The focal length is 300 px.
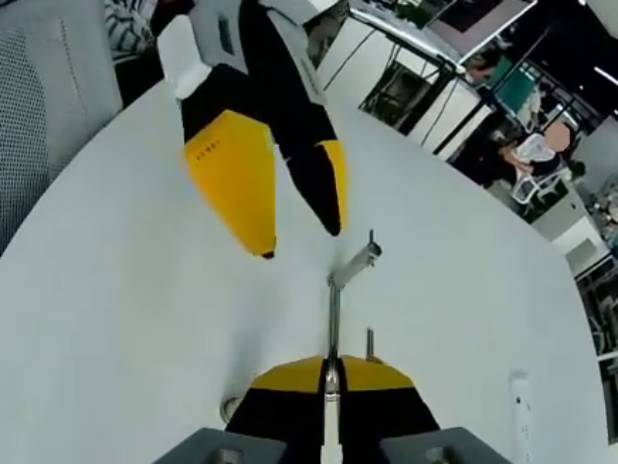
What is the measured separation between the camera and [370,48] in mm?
1622

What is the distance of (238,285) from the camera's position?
23.2cm

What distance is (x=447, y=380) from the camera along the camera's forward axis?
263 mm

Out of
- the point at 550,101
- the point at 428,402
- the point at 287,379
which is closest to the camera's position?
the point at 287,379

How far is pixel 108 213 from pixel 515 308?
1.844 ft

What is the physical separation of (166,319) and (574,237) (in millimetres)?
3638

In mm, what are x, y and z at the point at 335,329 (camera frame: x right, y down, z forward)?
(22, 83, 245)

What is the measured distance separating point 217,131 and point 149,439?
0.611ft

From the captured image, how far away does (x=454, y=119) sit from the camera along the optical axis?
68.88 inches

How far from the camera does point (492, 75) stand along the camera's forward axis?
1378 mm

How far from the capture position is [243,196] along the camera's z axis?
0.093 metres

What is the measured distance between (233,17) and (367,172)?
1.082ft

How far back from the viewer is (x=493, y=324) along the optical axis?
0.350 meters

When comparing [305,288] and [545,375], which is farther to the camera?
[545,375]

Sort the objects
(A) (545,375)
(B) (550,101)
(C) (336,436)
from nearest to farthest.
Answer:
1. (C) (336,436)
2. (A) (545,375)
3. (B) (550,101)

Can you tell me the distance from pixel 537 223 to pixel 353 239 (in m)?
3.479

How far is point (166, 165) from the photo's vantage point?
26.4 cm

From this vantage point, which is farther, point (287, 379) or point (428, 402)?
point (428, 402)

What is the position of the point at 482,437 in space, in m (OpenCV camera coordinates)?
(0.192, 0.233, 0.234)

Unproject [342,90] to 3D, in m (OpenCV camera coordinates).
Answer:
(0.224, -0.965, 1.874)

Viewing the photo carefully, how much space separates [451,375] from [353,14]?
0.580m

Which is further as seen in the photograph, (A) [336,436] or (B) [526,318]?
(B) [526,318]

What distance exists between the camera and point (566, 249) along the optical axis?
2422 millimetres
